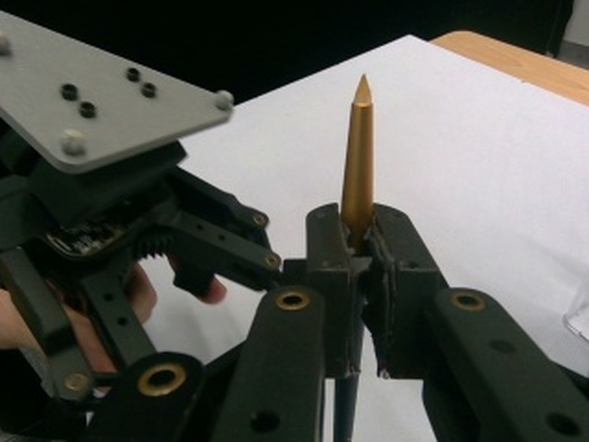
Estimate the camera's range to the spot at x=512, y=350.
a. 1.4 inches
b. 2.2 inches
b.

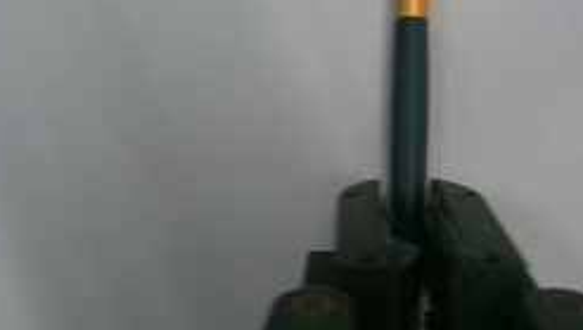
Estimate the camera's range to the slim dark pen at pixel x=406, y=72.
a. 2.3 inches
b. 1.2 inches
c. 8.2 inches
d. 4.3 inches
d.

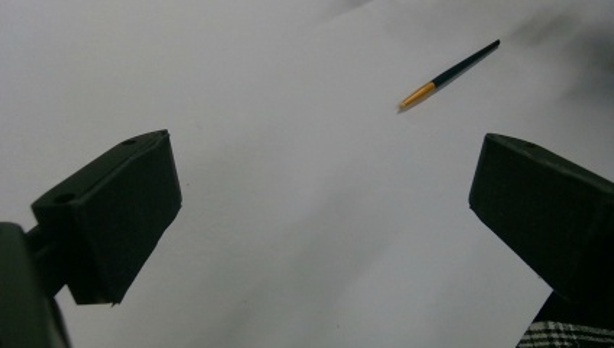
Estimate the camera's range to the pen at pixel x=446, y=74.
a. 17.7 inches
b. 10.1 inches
b.

